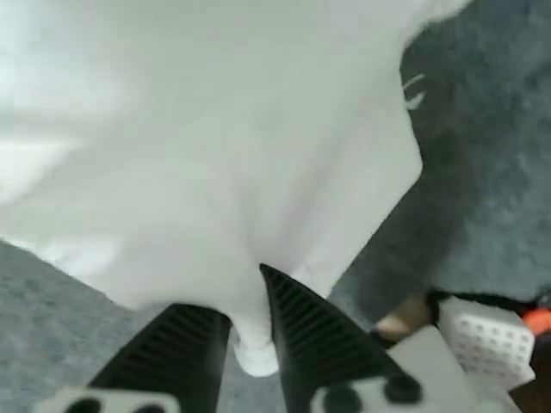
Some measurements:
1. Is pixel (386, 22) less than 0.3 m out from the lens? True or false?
True
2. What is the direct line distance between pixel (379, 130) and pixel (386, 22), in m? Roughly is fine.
0.04 m
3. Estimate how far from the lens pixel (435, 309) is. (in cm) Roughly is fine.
23 cm
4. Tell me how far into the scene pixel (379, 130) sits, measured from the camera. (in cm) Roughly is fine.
17 cm
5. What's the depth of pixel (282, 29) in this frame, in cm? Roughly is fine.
16 cm
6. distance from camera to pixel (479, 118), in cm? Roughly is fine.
18 cm
